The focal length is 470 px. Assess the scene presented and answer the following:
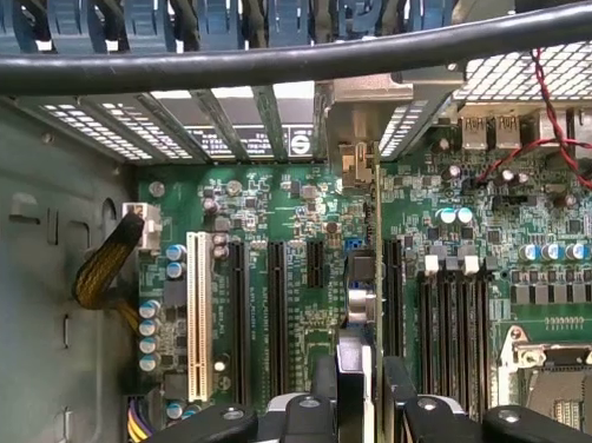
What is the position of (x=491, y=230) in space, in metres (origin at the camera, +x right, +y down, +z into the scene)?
(0.107, 0.005, 0.248)

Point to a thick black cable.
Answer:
[301,51]

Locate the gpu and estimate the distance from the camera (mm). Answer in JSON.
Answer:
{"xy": [353, 423], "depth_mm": 132}

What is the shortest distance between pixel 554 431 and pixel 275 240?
0.169m

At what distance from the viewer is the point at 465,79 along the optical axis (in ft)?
0.478

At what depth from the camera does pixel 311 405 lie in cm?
11.0

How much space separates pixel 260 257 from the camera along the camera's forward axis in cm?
25.2

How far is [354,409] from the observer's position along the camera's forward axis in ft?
0.433

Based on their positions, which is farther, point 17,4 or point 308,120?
point 308,120

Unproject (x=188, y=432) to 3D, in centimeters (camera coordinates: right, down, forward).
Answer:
(-2.2, 4.4, 9.5)

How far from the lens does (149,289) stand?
0.251m

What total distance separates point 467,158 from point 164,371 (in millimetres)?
200

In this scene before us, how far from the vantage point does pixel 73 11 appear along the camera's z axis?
132 mm

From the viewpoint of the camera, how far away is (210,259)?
248 mm

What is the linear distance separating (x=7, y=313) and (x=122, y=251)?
4.5 cm

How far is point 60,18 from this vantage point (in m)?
0.133

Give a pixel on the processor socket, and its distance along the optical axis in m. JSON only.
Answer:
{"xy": [565, 388], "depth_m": 0.236}

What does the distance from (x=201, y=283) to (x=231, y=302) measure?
0.020m

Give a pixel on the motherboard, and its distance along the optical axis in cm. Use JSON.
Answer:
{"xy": [265, 210], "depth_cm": 25.5}

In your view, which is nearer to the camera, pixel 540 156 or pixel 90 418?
pixel 90 418
